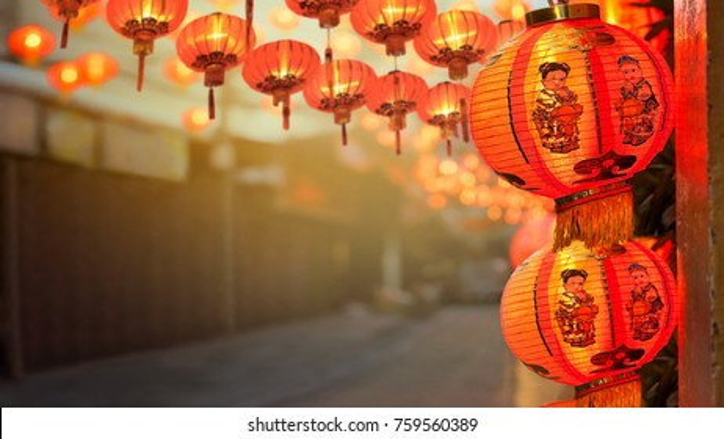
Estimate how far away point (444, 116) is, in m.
4.22
